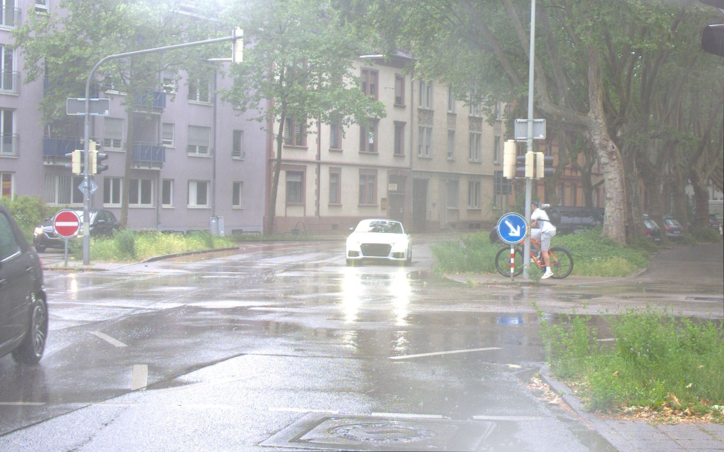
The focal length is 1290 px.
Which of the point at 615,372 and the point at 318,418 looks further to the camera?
the point at 615,372

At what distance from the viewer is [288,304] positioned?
19.1 m

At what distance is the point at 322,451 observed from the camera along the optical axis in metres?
7.90

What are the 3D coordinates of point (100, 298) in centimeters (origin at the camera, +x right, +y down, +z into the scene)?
(-604, 179, 3005)

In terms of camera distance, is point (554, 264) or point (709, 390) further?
point (554, 264)

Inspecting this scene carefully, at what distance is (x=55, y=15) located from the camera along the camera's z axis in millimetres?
52656

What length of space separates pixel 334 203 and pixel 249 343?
64800 millimetres

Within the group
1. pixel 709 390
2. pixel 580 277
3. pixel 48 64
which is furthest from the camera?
pixel 48 64

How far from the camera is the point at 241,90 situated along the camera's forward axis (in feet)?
213

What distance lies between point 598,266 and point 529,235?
579 cm

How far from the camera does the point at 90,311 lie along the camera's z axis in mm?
29934

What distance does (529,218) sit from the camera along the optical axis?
27.6 meters

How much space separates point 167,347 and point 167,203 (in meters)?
35.4

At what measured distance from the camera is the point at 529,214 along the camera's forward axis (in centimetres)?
2765

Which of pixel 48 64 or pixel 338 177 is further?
pixel 338 177

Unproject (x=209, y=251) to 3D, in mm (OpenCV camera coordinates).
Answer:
(-5002, 986, 42931)

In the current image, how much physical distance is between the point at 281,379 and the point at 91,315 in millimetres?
19921

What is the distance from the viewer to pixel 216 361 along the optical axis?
11996 mm

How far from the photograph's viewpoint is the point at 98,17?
52.5 meters

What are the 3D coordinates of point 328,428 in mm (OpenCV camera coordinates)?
(-206, 1377, 8623)

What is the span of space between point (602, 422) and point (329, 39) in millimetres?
55554

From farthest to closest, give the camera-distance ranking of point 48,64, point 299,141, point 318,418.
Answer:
point 299,141, point 48,64, point 318,418

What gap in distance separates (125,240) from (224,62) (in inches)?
1526
